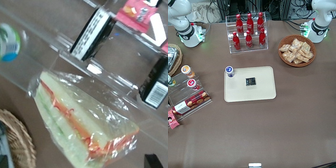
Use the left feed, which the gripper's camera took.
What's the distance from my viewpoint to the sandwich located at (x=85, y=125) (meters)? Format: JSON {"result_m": 0.248}
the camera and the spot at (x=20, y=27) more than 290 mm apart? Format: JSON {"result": true}
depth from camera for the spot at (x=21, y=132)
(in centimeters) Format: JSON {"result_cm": 47.5}
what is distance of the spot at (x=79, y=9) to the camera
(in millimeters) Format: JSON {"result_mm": 439}
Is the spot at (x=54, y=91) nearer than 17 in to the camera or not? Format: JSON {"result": true}
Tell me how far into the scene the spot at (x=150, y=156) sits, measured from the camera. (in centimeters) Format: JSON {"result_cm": 13.2}
